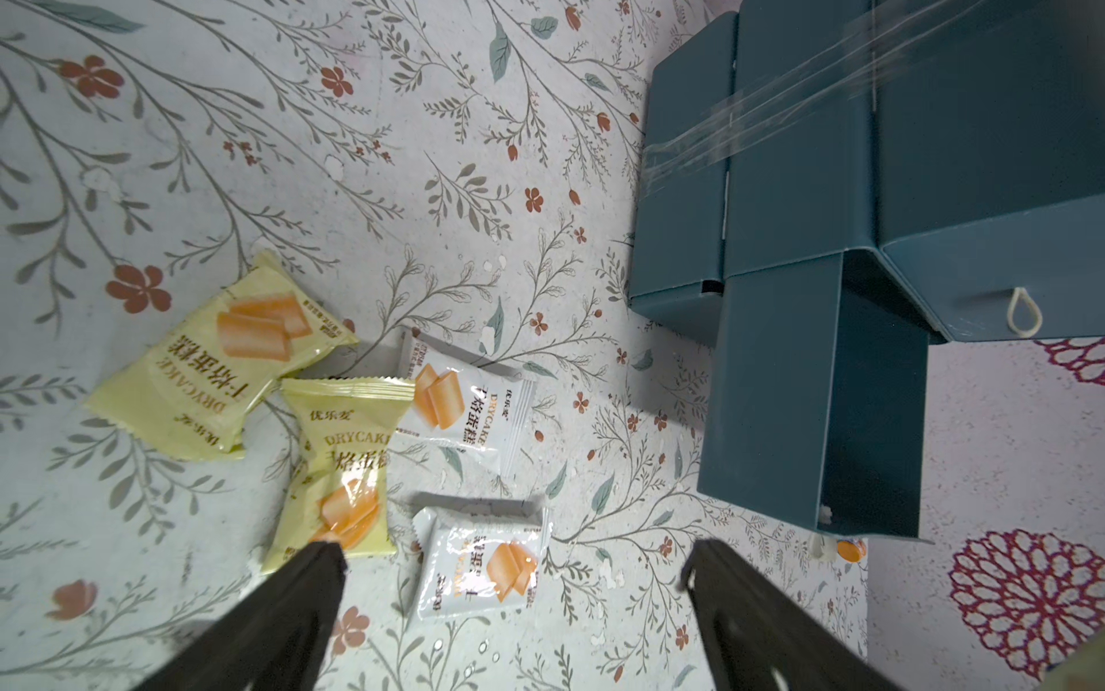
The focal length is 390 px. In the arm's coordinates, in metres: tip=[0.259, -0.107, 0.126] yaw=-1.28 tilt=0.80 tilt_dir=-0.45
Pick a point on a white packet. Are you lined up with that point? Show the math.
White packet: pixel (469, 406)
Spot straight below the gripper: (386, 469)
Error right in the picture ≈ 0.037 m
Error up in the picture ≈ 0.029 m
Picture right, in the arm's axes = (cos(yaw), sin(yaw)) = (cos(-1.28), sin(-1.28)) = (0.287, -0.958)
Picture up, in the arm's axes = (-sin(yaw), cos(yaw)) = (0.958, 0.287)
Move = error right × picture right + error up × picture up = 0.037 × (0.287, -0.958) + 0.029 × (0.958, 0.287) = (0.038, -0.027) m
New position = tip + move = (0.259, -0.107) + (0.038, -0.027) = (0.297, -0.134) m
Distance to move = √(0.038² + (-0.027)²) = 0.047 m
Lined up (within 0.02 m)? 0.047 ≥ 0.02, so no
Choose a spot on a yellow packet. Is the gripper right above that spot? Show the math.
Yellow packet: pixel (182, 397)
Spot straight below the gripper: (386, 469)
Error right in the picture ≈ -0.079 m
Error up in the picture ≈ 0.037 m
Picture right, in the arm's axes = (cos(yaw), sin(yaw)) = (cos(-1.28), sin(-1.28)) = (0.287, -0.958)
Picture up, in the arm's axes = (-sin(yaw), cos(yaw)) = (0.958, 0.287)
Move = error right × picture right + error up × picture up = -0.079 × (0.287, -0.958) + 0.037 × (0.958, 0.287) = (0.013, 0.086) m
New position = tip + move = (0.259, -0.107) + (0.013, 0.086) = (0.272, -0.021) m
Distance to move = √(0.013² + 0.086²) = 0.087 m
Lined up (within 0.02 m)? 0.087 ≥ 0.02, so no
